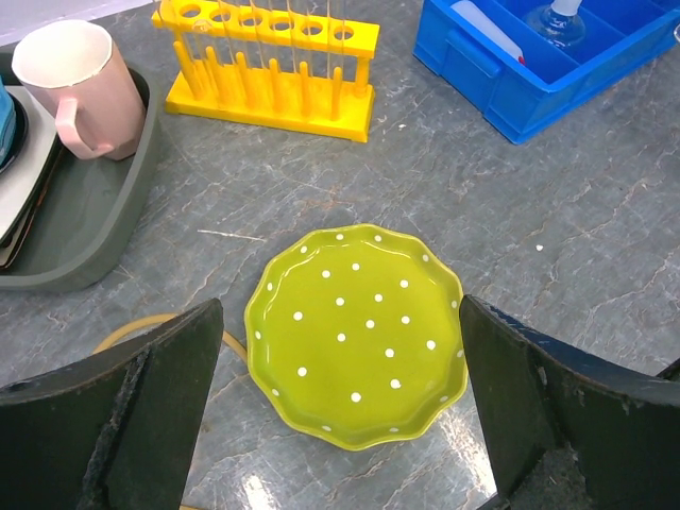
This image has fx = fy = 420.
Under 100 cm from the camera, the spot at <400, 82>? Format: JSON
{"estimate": true}
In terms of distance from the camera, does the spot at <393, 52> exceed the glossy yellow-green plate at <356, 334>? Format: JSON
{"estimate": true}
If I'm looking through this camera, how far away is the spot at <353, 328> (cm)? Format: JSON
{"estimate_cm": 36.7}
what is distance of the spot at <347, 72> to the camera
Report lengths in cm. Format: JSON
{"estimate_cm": 51.9}
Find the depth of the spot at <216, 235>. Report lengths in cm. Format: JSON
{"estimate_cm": 41.3}
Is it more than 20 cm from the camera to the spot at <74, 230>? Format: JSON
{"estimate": true}
